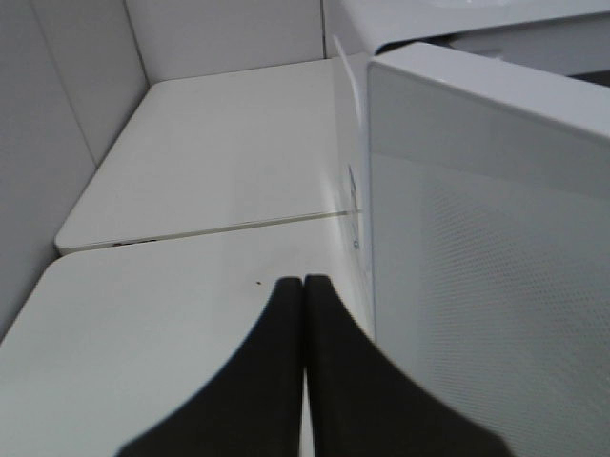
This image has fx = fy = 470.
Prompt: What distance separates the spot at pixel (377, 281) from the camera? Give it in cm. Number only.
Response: 29.5

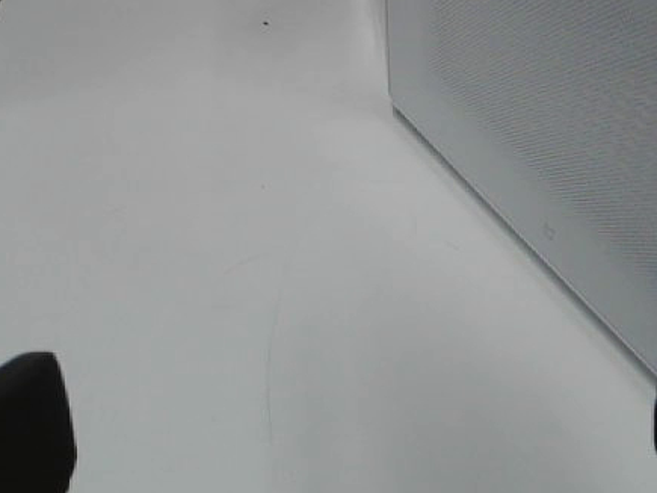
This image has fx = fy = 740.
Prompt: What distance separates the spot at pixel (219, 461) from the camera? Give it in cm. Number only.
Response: 38.7

